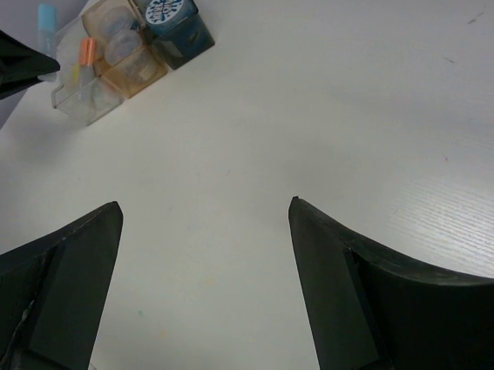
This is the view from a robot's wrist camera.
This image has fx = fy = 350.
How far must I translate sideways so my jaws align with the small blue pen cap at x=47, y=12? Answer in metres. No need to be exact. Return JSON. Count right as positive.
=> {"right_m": -0.22}
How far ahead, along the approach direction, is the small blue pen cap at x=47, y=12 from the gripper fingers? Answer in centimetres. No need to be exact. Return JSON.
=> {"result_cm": 37}
